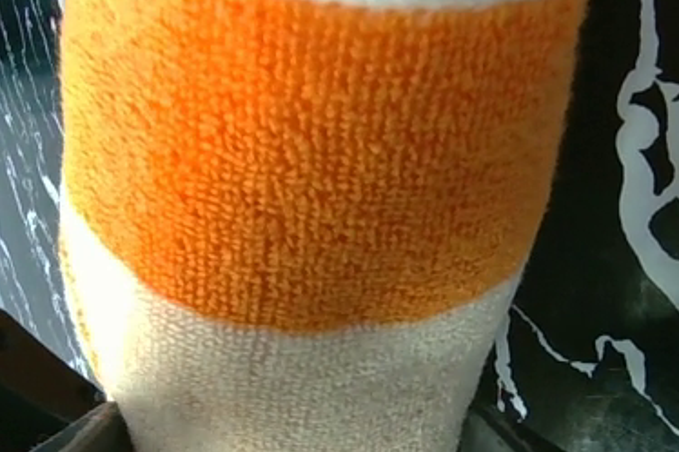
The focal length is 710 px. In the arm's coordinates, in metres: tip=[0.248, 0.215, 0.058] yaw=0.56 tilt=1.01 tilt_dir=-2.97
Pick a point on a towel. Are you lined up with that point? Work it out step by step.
Towel: at (316, 77)
Spot straight below the gripper: (460, 346)
Gap right in the image: about 0.033 m, ignoring height (the point only appears left of the landing spot because of the viewpoint)
Gap up in the image: about 0.076 m
Image right, in the arm's axes = (cos(yaw), sin(yaw)) = (cos(0.56), sin(0.56)) = (0.847, 0.531)
Image up, in the arm's axes = (-sin(yaw), cos(yaw)) = (-0.531, 0.847)
Move = gap right * image right + gap up * image up = 0.033 * (0.847, 0.531) + 0.076 * (-0.531, 0.847) = (-0.012, 0.082) m
Target = tip + move = (0.248, 0.215) + (-0.012, 0.082) = (0.236, 0.297) m
Length of the move = sqrt((-0.012)^2 + 0.082^2) = 0.083 m
Lined up (within 0.02 m)? 0.083 >= 0.02, so no
